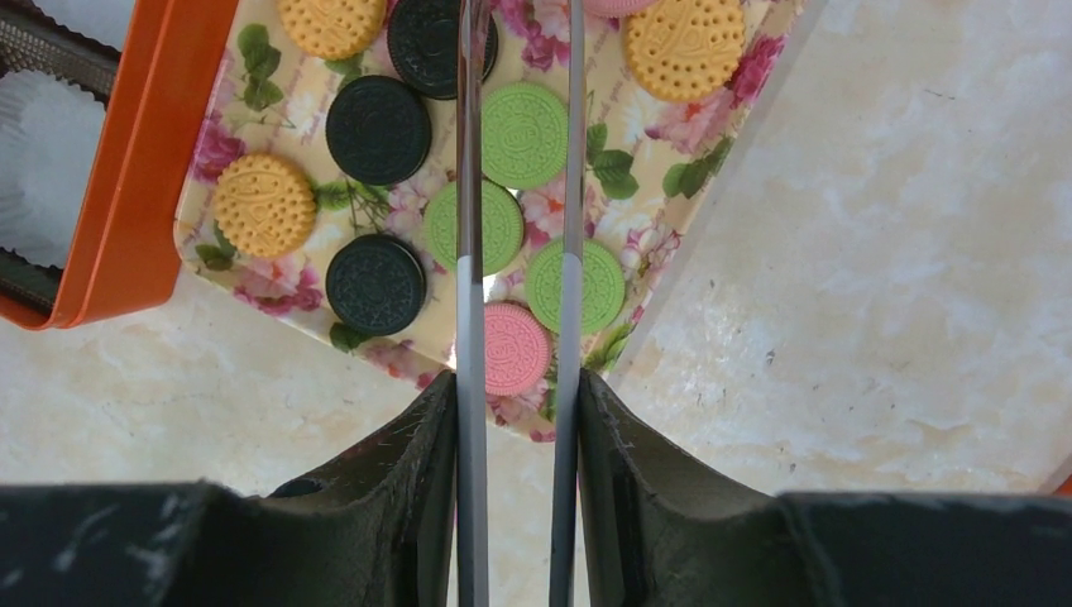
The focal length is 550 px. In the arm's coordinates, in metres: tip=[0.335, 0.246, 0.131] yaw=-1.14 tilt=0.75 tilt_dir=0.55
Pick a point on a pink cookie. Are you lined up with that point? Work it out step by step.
Pink cookie: at (515, 335)
Where the gripper would land if lowered straight down: (550, 324)
Offset right in the picture ~ -0.016 m
Offset up in the picture ~ -0.006 m
Picture right, in the arm's axes = (cos(yaw), sin(yaw)) = (cos(-1.14), sin(-1.14)) = (0.418, -0.909)
Picture up, in the arm's axes = (-sin(yaw), cos(yaw)) = (0.909, 0.418)
Move = offset right * picture right + offset up * picture up = -0.016 * (0.418, -0.909) + (-0.006) * (0.909, 0.418) = (-0.012, 0.012) m
Target = tip + move = (0.335, 0.246) + (-0.012, 0.012) = (0.323, 0.258) m
Length of the move = sqrt((-0.012)**2 + 0.012**2) = 0.017 m
Lined up (within 0.02 m)? 0.017 < 0.02, so yes
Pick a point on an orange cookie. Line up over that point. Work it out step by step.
Orange cookie: at (687, 32)
Where the gripper would land if lowered straight down: (550, 324)
Offset right in the picture ~ 0.054 m
Offset up in the picture ~ 0.120 m
Picture right, in the arm's axes = (cos(yaw), sin(yaw)) = (cos(-1.14), sin(-1.14)) = (0.418, -0.909)
Picture up, in the arm's axes = (-sin(yaw), cos(yaw)) = (0.909, 0.418)
Move = offset right * picture right + offset up * picture up = 0.054 * (0.418, -0.909) + 0.120 * (0.909, 0.418) = (0.132, 0.001) m
Target = tip + move = (0.335, 0.246) + (0.132, 0.001) = (0.467, 0.247) m
Length of the move = sqrt(0.132**2 + 0.001**2) = 0.132 m
Already lined up (within 0.02 m)? 0.132 >= 0.02, so no
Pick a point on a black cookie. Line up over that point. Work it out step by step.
Black cookie: at (377, 127)
Where the gripper would land if lowered straight down: (550, 324)
Offset right in the picture ~ -0.074 m
Offset up in the picture ~ 0.086 m
Picture right, in the arm's axes = (cos(yaw), sin(yaw)) = (cos(-1.14), sin(-1.14)) = (0.418, -0.909)
Picture up, in the arm's axes = (-sin(yaw), cos(yaw)) = (0.909, 0.418)
Move = offset right * picture right + offset up * picture up = -0.074 * (0.418, -0.909) + 0.086 * (0.909, 0.418) = (0.047, 0.103) m
Target = tip + move = (0.335, 0.246) + (0.047, 0.103) = (0.382, 0.349) m
Length of the move = sqrt(0.047**2 + 0.103**2) = 0.113 m
Already lined up (within 0.02 m)? 0.113 >= 0.02, so no
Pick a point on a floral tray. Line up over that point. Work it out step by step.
Floral tray: at (660, 142)
Where the gripper would land if lowered straight down: (550, 324)
Offset right in the picture ~ 0.047 m
Offset up in the picture ~ 0.081 m
Picture right, in the arm's axes = (cos(yaw), sin(yaw)) = (cos(-1.14), sin(-1.14)) = (0.418, -0.909)
Picture up, in the arm's axes = (-sin(yaw), cos(yaw)) = (0.909, 0.418)
Move = offset right * picture right + offset up * picture up = 0.047 * (0.418, -0.909) + 0.081 * (0.909, 0.418) = (0.093, -0.009) m
Target = tip + move = (0.335, 0.246) + (0.093, -0.009) = (0.428, 0.237) m
Length of the move = sqrt(0.093**2 + (-0.009)**2) = 0.093 m
Already lined up (within 0.02 m)? 0.093 >= 0.02, so no
